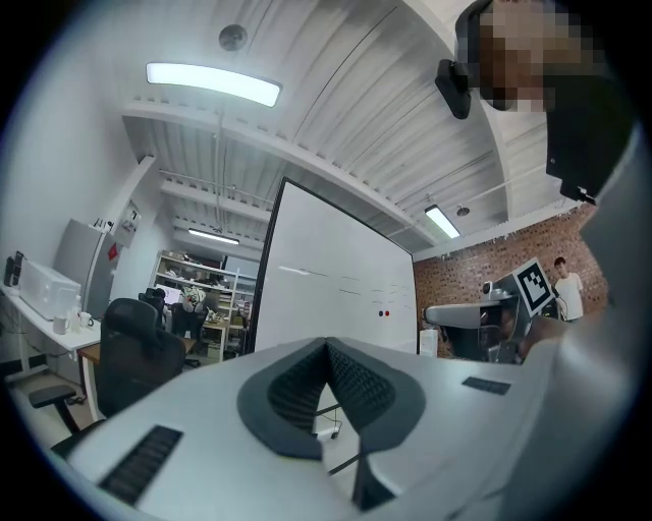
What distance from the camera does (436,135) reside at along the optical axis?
129.7cm

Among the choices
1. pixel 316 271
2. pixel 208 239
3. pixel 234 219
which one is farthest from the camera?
pixel 208 239

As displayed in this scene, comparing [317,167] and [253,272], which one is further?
[253,272]

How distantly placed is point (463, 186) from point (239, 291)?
17.435 ft

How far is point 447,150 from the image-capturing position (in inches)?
55.92

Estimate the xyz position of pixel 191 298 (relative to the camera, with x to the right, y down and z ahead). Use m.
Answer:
(-1.855, 0.548, 1.676)

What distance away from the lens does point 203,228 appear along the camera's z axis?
11.937 ft

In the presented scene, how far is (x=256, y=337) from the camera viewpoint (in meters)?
0.41

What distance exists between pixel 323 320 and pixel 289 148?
6.213 ft

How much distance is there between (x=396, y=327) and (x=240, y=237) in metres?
4.57

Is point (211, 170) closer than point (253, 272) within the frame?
Yes

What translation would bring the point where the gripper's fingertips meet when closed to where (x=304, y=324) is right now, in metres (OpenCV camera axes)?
(-0.087, 0.179, 0.409)

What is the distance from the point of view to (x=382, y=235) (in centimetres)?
105.2

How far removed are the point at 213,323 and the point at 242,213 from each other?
7.300 feet

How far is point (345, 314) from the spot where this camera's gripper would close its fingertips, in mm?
585

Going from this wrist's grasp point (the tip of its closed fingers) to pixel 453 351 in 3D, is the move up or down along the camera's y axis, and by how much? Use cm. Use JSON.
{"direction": "down", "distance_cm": 8.9}

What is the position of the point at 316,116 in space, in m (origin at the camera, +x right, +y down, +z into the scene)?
(-0.108, -1.547, 1.311)

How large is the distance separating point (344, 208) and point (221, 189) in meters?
2.34

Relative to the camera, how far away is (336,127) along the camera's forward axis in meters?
1.43

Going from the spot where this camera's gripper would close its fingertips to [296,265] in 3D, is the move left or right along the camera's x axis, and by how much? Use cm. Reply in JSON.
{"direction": "left", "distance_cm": 11.6}

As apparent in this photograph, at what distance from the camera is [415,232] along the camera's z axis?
119.05 inches

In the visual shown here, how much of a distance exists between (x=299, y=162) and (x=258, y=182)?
39.52 inches

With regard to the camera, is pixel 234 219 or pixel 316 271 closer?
pixel 316 271

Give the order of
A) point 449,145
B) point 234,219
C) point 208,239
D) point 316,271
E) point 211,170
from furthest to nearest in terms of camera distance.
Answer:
point 208,239 → point 234,219 → point 211,170 → point 449,145 → point 316,271

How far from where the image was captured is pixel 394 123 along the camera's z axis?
129.1 centimetres

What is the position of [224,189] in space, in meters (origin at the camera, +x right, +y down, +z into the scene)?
(-1.855, -1.266, 2.373)

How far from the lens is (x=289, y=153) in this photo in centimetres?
154.3
